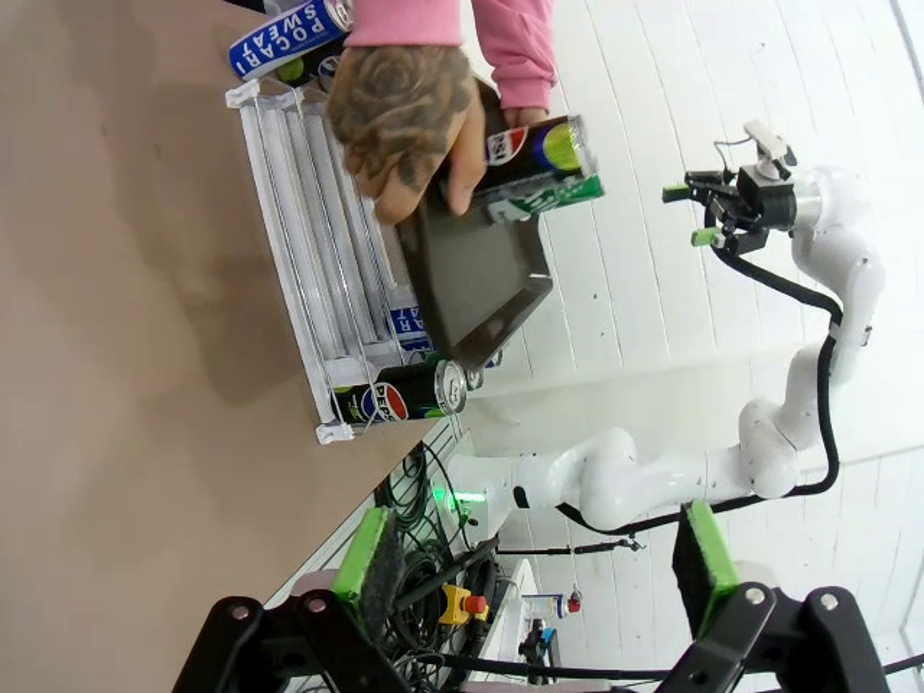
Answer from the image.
Query: I'm curious how long the black can at column 422, row 390 is. Use mm. Digits only.
Result: 133
Query: Is the black can at column 422, row 390 more than 30 mm wide, edge to edge?
Result: Yes
Query: If I drew a straight line from the blue can at column 315, row 22 to the can rack at column 341, row 292, how long would it be in mm? Digits only.
Result: 300
